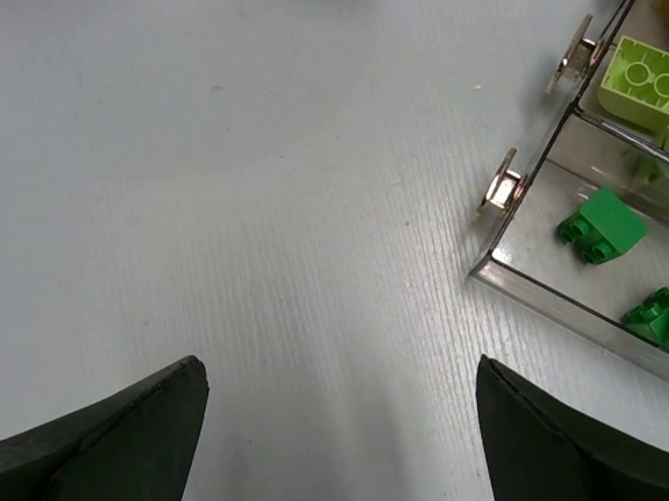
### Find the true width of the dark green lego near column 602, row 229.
3.3 cm

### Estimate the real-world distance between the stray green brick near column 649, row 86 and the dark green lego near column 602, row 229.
8.6 cm

